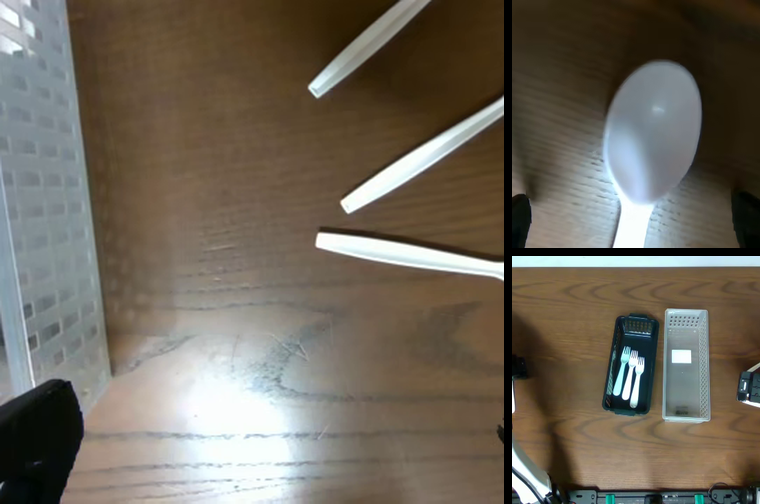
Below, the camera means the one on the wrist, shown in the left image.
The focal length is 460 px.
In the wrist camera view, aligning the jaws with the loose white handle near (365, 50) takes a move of 4.1 cm to the right and 6.7 cm up.
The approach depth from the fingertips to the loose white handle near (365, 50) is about 18.4 cm.
